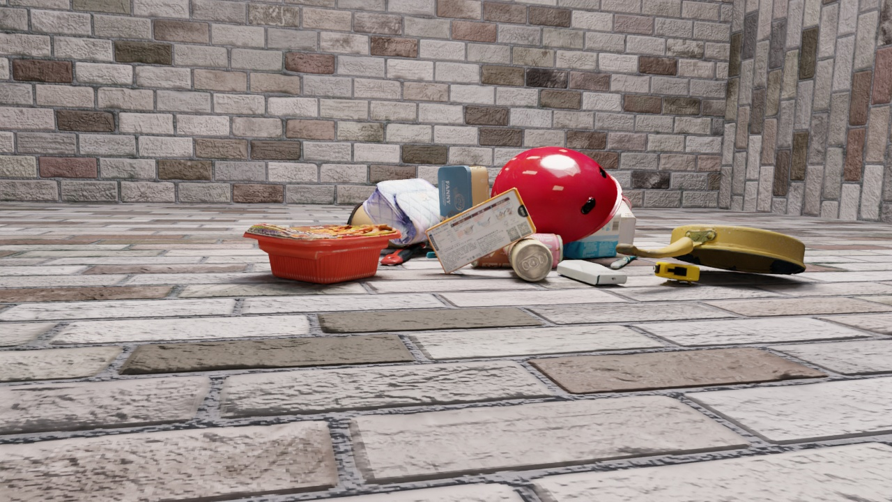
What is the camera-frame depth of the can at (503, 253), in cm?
105.9
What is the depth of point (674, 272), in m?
0.92
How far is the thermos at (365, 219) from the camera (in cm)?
132.2
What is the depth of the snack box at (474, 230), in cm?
96.8
